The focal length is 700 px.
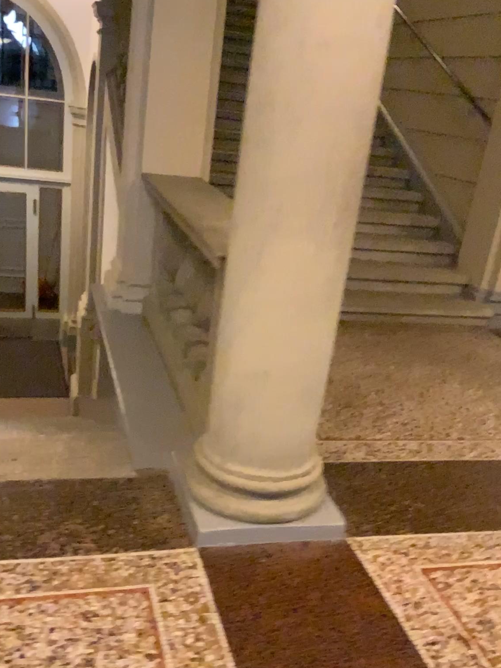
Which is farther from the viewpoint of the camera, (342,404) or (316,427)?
(342,404)

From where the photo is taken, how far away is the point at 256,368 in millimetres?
2233

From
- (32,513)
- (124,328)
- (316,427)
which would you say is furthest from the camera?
(124,328)

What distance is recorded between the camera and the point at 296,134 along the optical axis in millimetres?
1999

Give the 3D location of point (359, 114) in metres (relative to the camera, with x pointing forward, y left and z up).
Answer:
(2.01, -0.31, 0.62)

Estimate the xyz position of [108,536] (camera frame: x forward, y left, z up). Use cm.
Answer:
(226, 46, -66)

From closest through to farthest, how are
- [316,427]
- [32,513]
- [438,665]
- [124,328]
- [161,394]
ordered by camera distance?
[438,665]
[32,513]
[316,427]
[161,394]
[124,328]

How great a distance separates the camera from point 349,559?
230 cm

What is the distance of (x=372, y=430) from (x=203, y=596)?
1.45m

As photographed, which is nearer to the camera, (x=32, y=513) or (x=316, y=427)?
(x=32, y=513)

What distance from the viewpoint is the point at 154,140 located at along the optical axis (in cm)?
425

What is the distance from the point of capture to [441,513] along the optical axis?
2.66m

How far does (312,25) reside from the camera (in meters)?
1.91

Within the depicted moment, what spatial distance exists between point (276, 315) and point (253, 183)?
0.40 metres

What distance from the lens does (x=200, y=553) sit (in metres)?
2.24

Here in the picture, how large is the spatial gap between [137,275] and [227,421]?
240cm

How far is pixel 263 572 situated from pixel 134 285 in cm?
275

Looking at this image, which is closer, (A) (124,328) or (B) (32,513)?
(B) (32,513)

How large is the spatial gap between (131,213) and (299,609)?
10.5 feet

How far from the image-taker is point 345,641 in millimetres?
1944

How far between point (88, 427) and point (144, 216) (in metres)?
1.83

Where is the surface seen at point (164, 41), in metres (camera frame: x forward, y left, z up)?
(4.11, 0.50, 1.68)

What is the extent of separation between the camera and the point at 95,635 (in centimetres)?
183
